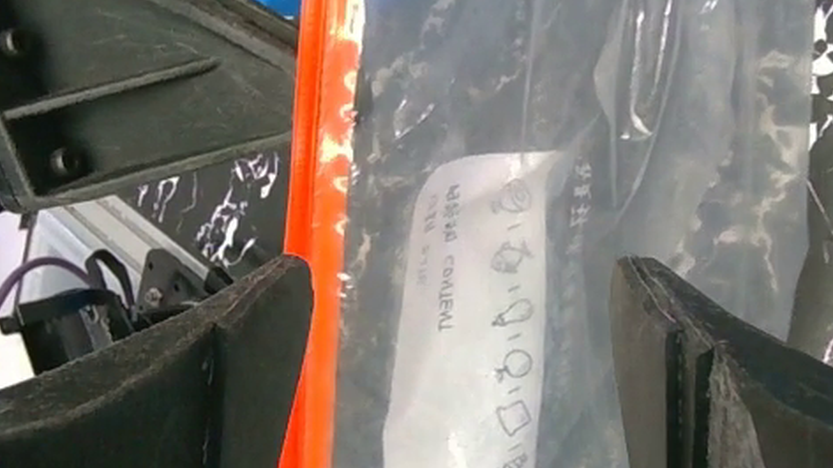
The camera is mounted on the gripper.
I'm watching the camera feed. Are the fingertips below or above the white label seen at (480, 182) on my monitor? The fingertips appear below the white label seen at (480, 182) in the picture.
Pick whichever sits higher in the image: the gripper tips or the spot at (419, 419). In the image, the gripper tips appear higher than the spot at (419, 419).
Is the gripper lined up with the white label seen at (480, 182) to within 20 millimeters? Nope
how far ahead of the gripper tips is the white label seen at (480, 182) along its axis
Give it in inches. Around 2.1 inches to go.
